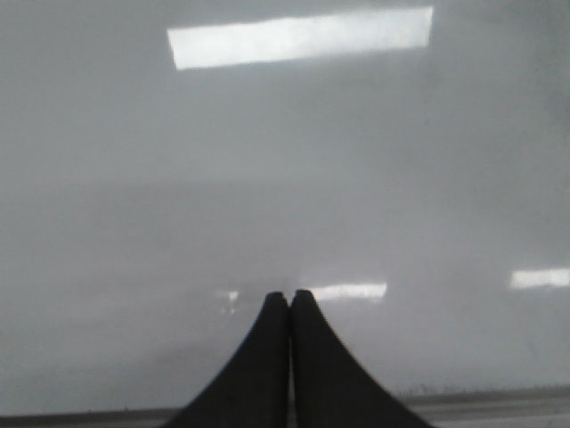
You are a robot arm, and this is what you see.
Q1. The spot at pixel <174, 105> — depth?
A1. roughly 18.5 cm

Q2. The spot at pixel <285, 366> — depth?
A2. roughly 8.4 cm

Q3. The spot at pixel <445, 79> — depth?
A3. roughly 19.0 cm

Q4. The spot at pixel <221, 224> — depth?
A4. roughly 17.9 cm

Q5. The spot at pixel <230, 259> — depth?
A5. roughly 17.7 cm

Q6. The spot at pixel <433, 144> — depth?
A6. roughly 18.5 cm

